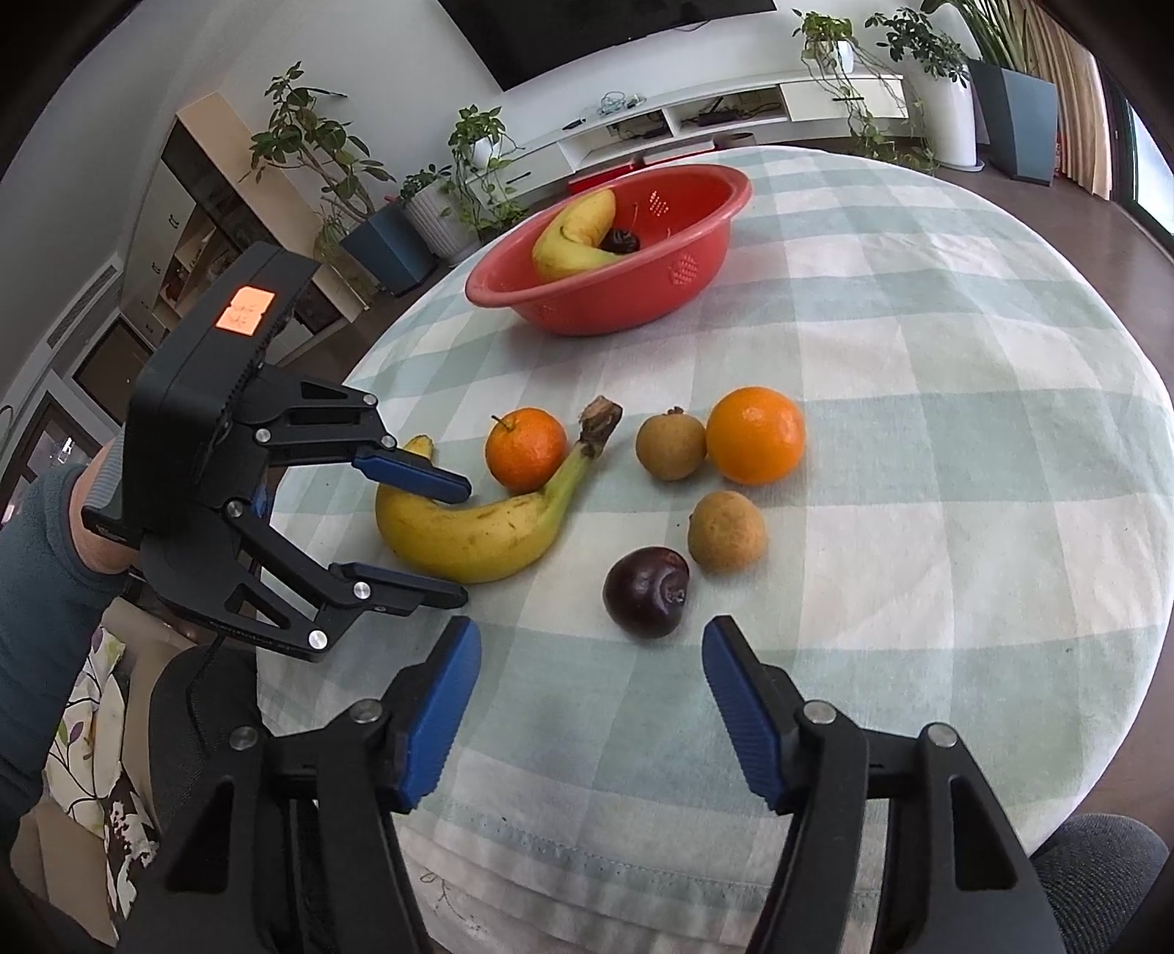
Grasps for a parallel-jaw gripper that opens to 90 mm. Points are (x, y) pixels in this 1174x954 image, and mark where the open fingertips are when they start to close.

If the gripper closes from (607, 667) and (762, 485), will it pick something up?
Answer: No

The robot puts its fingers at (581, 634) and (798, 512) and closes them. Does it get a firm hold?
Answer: Yes

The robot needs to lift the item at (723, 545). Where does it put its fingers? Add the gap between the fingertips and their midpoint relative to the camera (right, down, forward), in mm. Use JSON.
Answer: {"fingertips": [[654, 530], [730, 621]], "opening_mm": 46, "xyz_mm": [34, 21, 150]}

